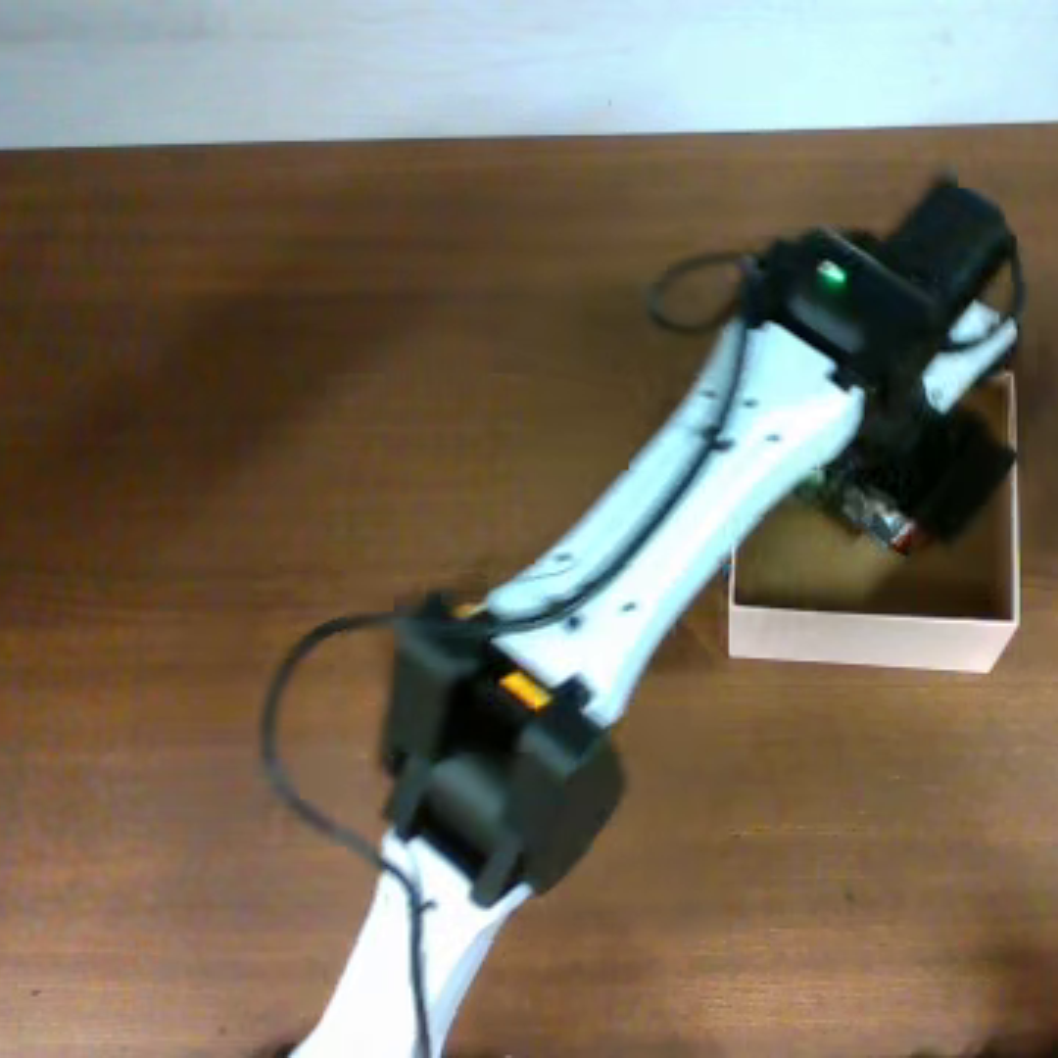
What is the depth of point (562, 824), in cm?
51.6
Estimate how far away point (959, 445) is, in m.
0.73
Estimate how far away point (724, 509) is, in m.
0.54
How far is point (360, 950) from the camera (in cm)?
62.3
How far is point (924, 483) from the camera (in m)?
0.73
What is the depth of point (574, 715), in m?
0.50
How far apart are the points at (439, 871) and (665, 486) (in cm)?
19.7
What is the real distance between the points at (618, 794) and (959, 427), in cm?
29.4
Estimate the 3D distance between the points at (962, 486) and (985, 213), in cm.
16.9
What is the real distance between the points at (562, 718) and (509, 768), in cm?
6.6
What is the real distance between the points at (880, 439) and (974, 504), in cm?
8.5
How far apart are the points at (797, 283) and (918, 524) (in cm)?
20.7
